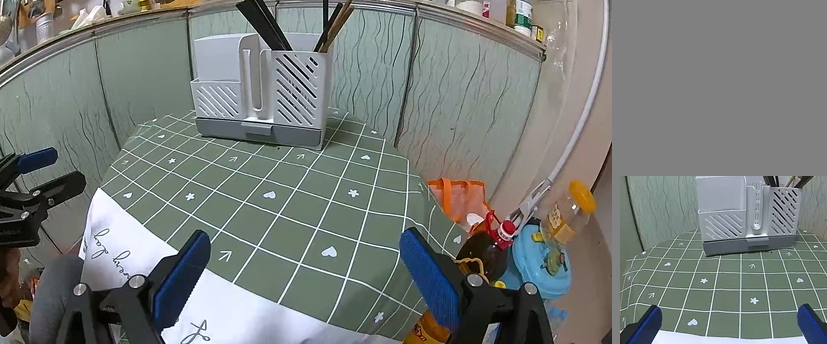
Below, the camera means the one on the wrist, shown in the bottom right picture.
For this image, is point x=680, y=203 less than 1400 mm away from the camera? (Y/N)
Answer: Y.
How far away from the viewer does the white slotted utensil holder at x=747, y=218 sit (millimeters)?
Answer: 363 mm.
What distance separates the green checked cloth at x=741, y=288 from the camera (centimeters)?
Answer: 30.3 cm.
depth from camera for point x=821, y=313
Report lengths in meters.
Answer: 0.237 m.
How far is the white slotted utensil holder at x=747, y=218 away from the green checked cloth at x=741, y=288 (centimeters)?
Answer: 16.0 cm.
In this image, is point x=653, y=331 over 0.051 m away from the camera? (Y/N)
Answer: Y.
